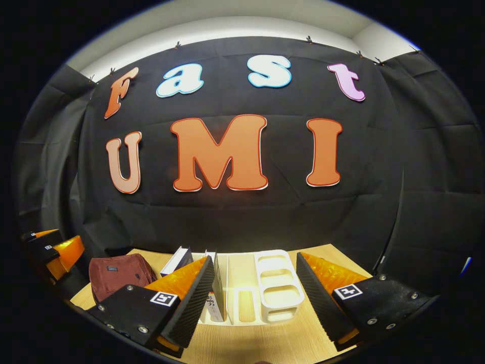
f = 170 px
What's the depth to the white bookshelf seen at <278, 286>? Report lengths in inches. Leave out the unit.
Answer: 12.8
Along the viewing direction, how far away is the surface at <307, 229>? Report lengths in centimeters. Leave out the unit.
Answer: 65.7
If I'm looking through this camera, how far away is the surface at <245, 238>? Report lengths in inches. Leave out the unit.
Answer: 26.1
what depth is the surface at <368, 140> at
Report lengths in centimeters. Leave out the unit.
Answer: 56.9
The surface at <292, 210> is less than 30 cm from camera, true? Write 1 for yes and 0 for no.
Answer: 0
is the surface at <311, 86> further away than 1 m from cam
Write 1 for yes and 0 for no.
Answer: 0
